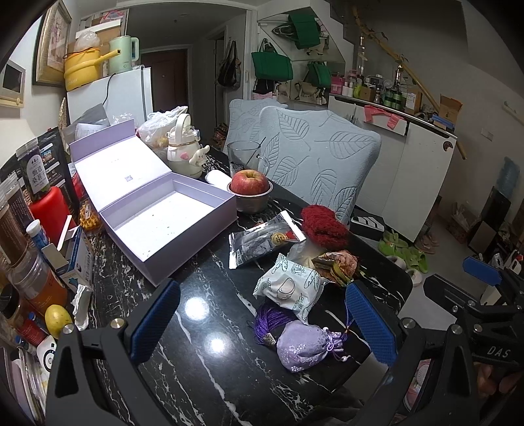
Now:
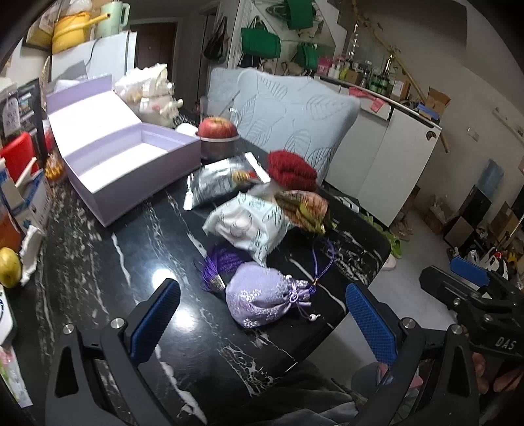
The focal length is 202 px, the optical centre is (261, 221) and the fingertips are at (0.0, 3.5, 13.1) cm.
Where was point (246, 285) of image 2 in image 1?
[293, 341]
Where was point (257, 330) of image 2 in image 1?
[302, 372]
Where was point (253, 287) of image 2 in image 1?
[299, 343]
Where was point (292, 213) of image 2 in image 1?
[326, 271]
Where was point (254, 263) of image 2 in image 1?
[299, 321]
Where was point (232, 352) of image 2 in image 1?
[282, 390]
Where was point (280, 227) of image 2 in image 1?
[318, 289]
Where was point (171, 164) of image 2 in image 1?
[211, 223]
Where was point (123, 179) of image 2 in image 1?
[170, 244]
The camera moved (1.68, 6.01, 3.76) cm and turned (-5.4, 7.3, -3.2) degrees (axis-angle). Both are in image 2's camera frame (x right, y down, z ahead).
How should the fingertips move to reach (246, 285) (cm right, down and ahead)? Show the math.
Same point in image 1: (293, 341)
Lens distortion: too large to triangulate
Depth by eye ≈ 17.3 cm
Right of the camera ≈ -1.3 cm
Down from the camera ≈ 5.7 cm
From the fingertips = (right, down, depth) - fingertips = (-1.3, 5.7, 17.3) - (0.0, 3.5, 13.1) = (-1.3, 2.2, 4.2) cm
Between the fingers? no
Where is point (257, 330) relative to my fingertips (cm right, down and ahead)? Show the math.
Same point in image 1: (302, 372)
Lens distortion: too large to triangulate
Depth by eye ≈ 17.2 cm
Right of the camera ≈ -0.3 cm
Down from the camera ≈ 10.3 cm
From the fingertips = (right, down, depth) - fingertips = (-0.3, 10.3, 17.2) - (0.0, 3.5, 13.1) = (-0.3, 6.8, 4.1) cm
Between the fingers? no
